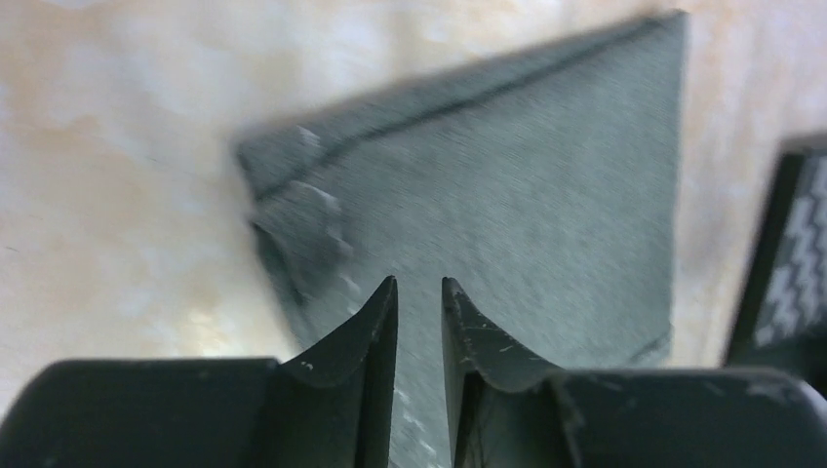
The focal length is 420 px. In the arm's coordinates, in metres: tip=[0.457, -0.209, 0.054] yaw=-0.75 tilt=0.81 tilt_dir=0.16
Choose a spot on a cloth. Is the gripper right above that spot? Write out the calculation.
Cloth: pixel (527, 185)
Spot straight below the gripper: (374, 261)
Offset right in the image ≈ 0.085 m
Offset up in the image ≈ 0.026 m
Image right, in the arm's axes = (cos(yaw), sin(yaw)) = (cos(-0.75), sin(-0.75)) = (0.732, -0.682)
Image up, in the arm's axes = (-sin(yaw), cos(yaw)) = (0.682, 0.732)
Move = offset right × image right + offset up × image up = 0.085 × (0.732, -0.682) + 0.026 × (0.682, 0.732) = (0.080, -0.039) m
New position = tip + move = (0.457, -0.209) + (0.080, -0.039) = (0.537, -0.248) m
Length of the move = √(0.080² + (-0.039)²) = 0.089 m
Lined up (within 0.02 m)? 0.089 ≥ 0.02, so no
